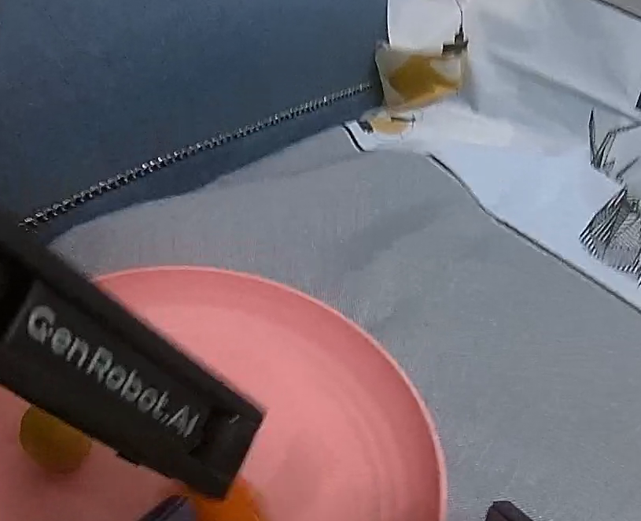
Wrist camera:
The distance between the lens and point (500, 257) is 36.8 cm.
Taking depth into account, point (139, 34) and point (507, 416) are 27.3 cm apart.
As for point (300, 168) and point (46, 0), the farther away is point (300, 168).
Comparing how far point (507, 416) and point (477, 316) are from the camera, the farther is point (477, 316).
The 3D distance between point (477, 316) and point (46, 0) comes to 28.4 cm.
